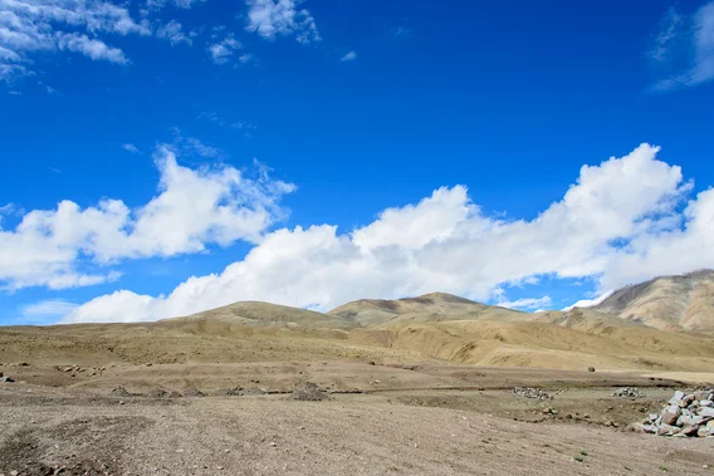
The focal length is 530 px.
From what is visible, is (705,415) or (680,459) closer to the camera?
(680,459)

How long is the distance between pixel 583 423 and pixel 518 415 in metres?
3.10

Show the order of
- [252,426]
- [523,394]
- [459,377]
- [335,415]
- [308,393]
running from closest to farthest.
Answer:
[252,426] → [335,415] → [308,393] → [523,394] → [459,377]

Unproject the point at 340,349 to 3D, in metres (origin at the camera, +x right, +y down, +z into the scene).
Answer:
(-1.94, 12.87, 60.50)

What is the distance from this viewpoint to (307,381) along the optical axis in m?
36.4

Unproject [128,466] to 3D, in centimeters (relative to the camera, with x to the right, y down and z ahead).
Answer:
(-491, 493, 1140)

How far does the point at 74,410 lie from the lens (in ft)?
57.3

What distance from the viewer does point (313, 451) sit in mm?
13768

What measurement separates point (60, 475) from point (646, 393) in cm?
3924

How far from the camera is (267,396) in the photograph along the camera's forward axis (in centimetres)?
2878

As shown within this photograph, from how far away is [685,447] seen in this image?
62.4 feet

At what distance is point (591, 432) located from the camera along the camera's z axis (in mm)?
21408

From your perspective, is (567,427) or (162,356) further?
(162,356)

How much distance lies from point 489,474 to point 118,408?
12.9 m

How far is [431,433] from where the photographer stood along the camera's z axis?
17.5 m

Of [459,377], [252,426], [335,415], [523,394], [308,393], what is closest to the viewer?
[252,426]

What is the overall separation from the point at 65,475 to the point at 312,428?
294 inches

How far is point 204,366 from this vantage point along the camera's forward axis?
39834 mm

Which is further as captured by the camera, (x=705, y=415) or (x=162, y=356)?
(x=162, y=356)

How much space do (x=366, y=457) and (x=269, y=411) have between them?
22.5ft

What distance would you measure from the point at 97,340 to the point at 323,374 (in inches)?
1076

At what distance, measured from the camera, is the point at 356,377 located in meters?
38.1

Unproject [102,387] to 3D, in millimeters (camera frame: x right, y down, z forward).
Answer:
(-15315, 9033, 31948)
